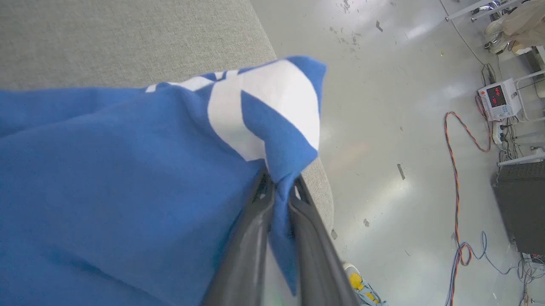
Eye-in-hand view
[request] From this vantage point, how far off is pixel [39, 64]? I need it in inches. Leave out the unit.
[reply] 5.2
[request] How long would a straight line from pixel [47, 55] to pixel [39, 64] be? I need it in inches. Leave out the unit.
[reply] 0.3
[request] How far into the scene is pixel [81, 76], counting from the camera? I need it in inches. Leave out the unit.
[reply] 5.5
[request] What's the distance to pixel [47, 55] from the camera position? I need it in inches. Leave out the unit.
[reply] 5.3
